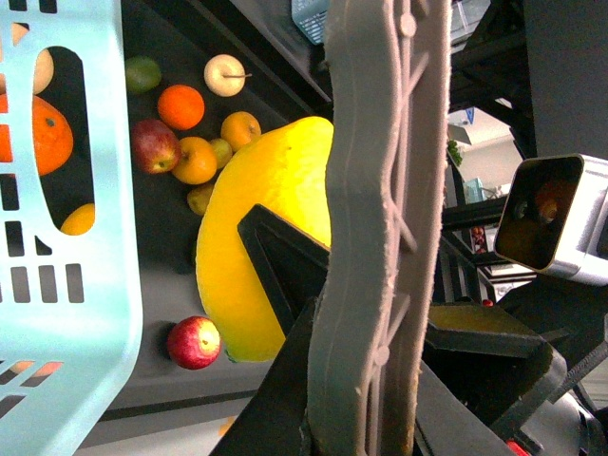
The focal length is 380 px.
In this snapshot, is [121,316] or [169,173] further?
[169,173]

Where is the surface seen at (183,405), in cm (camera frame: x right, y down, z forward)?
(-18.2, 26.4, 57.4)

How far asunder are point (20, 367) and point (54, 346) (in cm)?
2.3

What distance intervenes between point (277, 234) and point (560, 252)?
100 millimetres

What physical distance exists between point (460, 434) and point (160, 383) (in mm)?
583

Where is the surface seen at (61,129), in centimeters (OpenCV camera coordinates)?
(-27.7, -11.7, 43.0)

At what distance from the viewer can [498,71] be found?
843 mm

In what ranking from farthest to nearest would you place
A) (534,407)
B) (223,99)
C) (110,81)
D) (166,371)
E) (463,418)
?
(223,99) → (166,371) → (110,81) → (534,407) → (463,418)

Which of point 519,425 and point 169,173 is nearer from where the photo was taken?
point 519,425

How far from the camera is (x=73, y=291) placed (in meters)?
0.23

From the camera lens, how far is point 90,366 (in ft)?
0.67

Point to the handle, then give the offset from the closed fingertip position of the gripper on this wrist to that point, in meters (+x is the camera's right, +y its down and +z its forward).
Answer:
[380, 191], offset (0.002, -0.027, -0.046)

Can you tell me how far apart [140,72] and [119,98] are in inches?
17.35

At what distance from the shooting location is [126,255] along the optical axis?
22.0cm

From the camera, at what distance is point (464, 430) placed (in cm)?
6.1

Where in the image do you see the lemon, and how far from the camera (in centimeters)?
(236, 275), 14.1 centimeters

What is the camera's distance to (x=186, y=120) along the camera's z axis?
2.094ft

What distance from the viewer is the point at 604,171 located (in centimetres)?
12.9

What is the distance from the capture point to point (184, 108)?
0.63 meters
